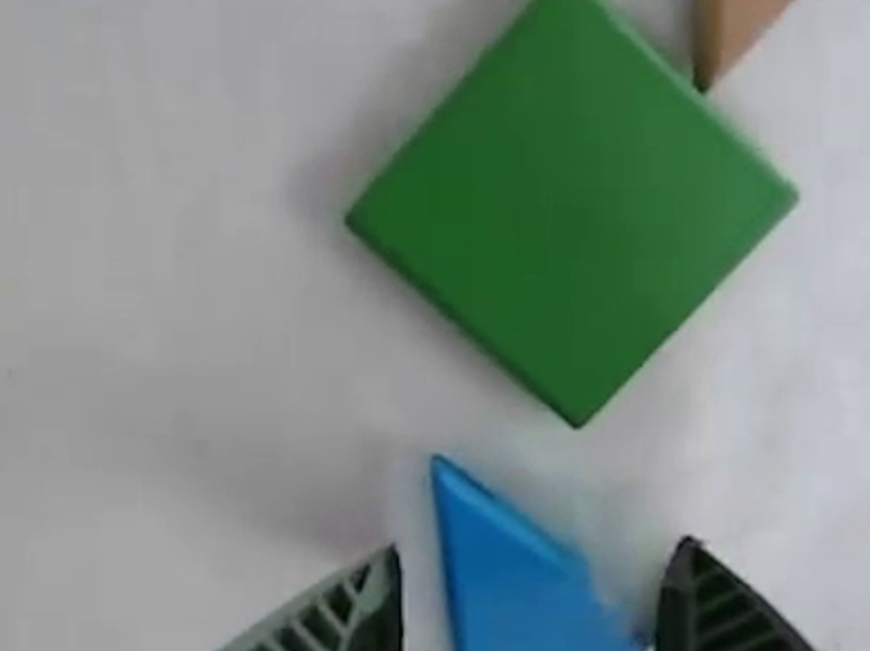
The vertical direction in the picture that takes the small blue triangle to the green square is up.
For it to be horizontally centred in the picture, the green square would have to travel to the left.
